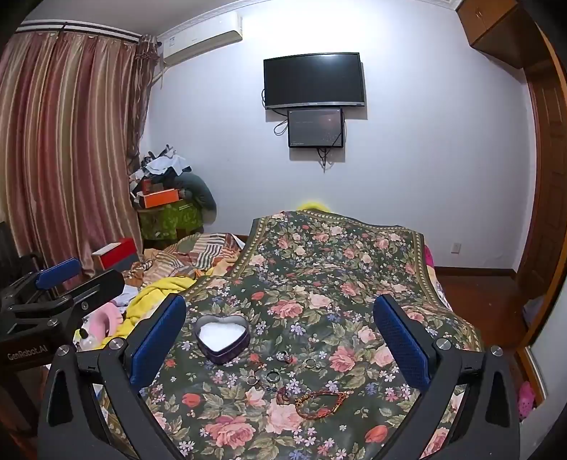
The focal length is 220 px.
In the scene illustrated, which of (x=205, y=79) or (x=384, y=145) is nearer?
(x=384, y=145)

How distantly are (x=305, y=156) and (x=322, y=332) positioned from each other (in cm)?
140.7

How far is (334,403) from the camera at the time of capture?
231 mm

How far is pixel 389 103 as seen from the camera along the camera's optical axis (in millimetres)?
1263

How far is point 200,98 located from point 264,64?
667mm

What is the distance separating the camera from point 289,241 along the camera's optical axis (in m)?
0.854

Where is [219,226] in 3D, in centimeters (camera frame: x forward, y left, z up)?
(197.0, 58.4, 2.9)

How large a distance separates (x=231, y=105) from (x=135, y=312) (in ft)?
5.444

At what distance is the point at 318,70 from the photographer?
4.145ft

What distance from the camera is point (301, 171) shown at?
1616mm

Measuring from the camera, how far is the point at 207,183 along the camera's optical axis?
1859 mm

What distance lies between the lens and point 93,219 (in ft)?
4.270

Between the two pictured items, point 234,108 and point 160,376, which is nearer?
point 160,376

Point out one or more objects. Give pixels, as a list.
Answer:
- red-gold beaded bracelet [320, 403]

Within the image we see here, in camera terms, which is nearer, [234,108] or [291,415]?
[291,415]

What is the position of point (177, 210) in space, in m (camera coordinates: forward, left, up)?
(1.601, 0.831, 0.160)

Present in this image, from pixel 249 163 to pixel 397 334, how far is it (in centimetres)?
175.1

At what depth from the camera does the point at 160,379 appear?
255mm
